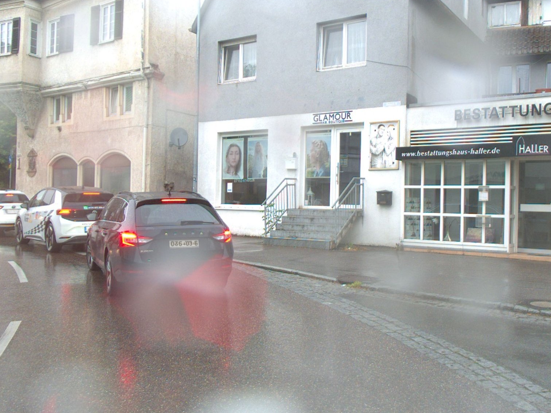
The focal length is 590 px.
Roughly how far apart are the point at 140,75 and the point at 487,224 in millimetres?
13815

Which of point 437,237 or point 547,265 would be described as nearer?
point 547,265

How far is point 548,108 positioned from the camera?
44.3 feet

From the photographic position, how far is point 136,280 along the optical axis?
8006mm

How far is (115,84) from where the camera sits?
2311 cm

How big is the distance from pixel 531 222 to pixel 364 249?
5301mm

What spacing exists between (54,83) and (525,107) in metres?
19.4

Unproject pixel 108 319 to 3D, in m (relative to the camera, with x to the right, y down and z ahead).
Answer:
(-2.03, 1.30, 7.24)

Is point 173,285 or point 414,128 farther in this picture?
point 414,128

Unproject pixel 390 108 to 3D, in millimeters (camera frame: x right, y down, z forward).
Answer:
(3138, -2543, 15910)

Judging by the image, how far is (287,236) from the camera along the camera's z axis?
16182mm

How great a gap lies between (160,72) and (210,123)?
339 centimetres

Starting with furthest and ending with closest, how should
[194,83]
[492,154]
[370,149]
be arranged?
[194,83] > [370,149] > [492,154]

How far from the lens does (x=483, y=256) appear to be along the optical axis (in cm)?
1383

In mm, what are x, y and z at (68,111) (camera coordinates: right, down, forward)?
(-8964, -3929, 25754)

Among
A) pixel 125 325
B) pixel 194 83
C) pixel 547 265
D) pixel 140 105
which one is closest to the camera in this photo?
pixel 125 325

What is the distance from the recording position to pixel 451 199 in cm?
1532

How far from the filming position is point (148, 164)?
71.7 feet

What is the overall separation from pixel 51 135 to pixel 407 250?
17722 mm

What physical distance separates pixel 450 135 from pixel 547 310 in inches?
315

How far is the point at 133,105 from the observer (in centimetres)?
2245

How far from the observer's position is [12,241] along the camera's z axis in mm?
19157

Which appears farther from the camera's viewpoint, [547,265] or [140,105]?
[140,105]
